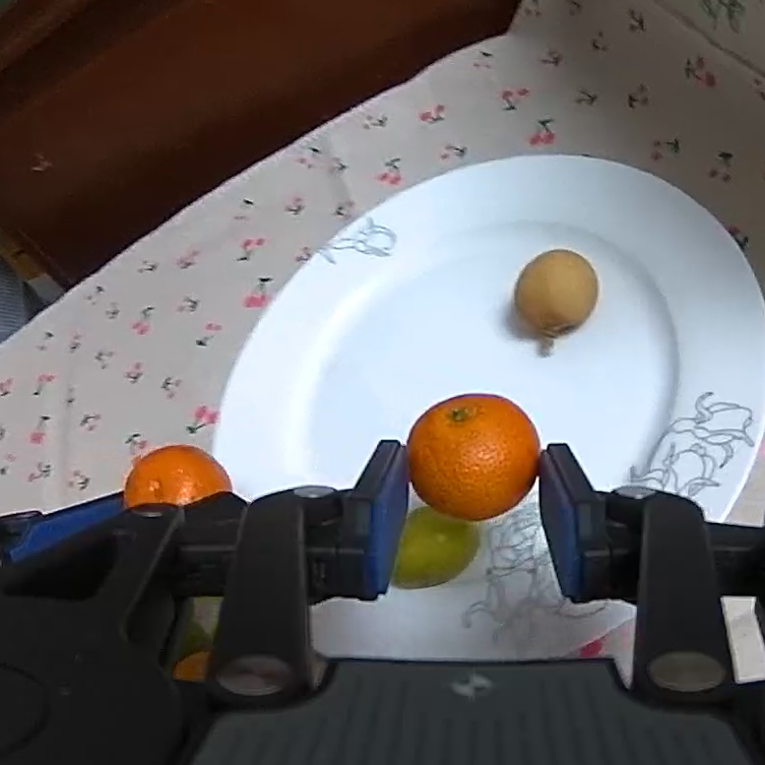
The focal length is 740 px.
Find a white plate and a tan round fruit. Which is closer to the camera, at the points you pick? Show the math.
White plate: pixel (394, 320), depth ≈ 28.9 cm
Tan round fruit: pixel (553, 297), depth ≈ 24.1 cm
Comparison: 24.1 < 28.9
Closer: tan round fruit
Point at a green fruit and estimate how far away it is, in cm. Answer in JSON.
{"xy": [438, 546], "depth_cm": 20.0}
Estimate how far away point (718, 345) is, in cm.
21.7
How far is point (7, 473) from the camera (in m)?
0.336
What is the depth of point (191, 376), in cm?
32.1
